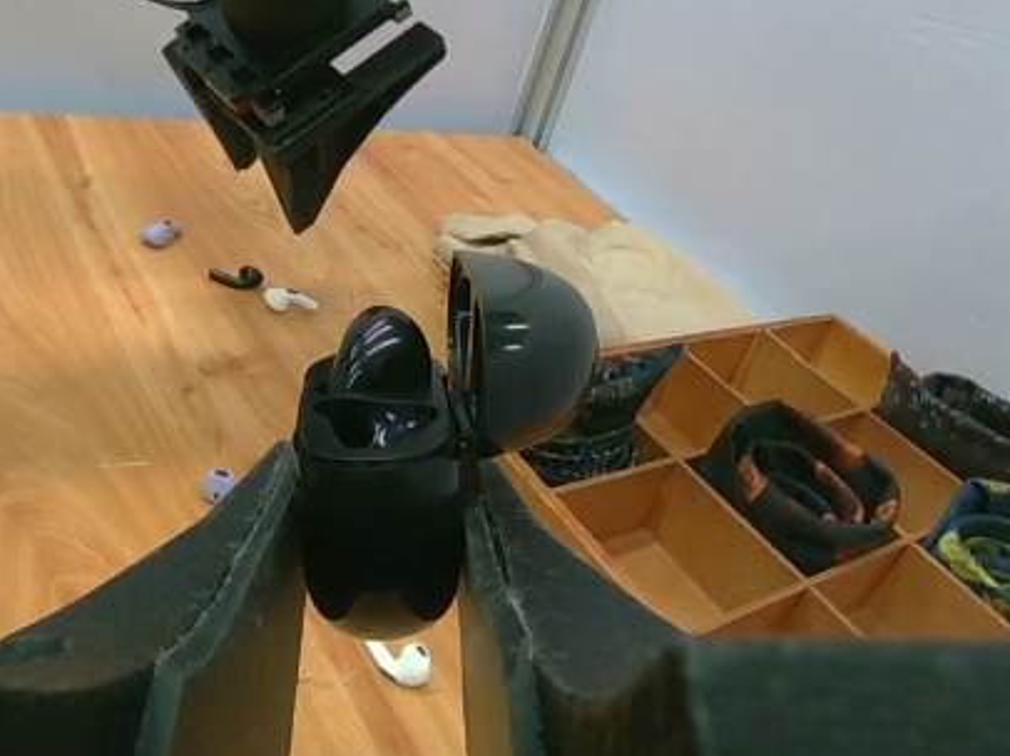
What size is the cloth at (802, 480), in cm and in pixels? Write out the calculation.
Actual span ≈ 8.4 cm
Endpoints: (734, 416), (873, 547)
Span in the image = √((873 - 734)² + (547 - 416)²) = 191 px
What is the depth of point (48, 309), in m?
0.518
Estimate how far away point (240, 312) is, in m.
0.566
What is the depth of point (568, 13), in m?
0.913
